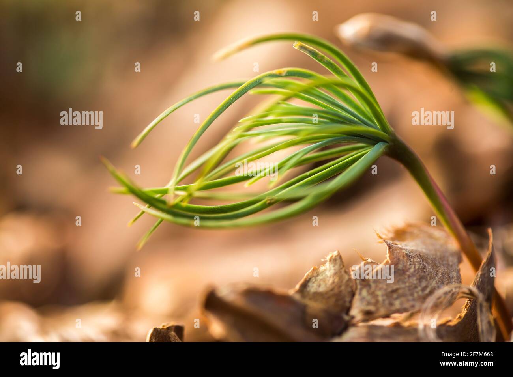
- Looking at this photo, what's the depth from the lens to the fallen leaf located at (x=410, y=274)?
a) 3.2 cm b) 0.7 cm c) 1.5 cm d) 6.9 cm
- d) 6.9 cm
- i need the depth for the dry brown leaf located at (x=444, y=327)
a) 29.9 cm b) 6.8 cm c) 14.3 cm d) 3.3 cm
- b) 6.8 cm
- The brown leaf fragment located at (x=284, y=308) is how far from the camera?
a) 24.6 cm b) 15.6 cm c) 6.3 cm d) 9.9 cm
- c) 6.3 cm
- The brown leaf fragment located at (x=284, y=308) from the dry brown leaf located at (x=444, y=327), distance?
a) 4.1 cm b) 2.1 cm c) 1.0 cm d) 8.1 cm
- b) 2.1 cm
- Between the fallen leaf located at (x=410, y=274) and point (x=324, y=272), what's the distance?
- 1.1 cm.
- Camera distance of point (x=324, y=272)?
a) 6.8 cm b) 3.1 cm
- a) 6.8 cm
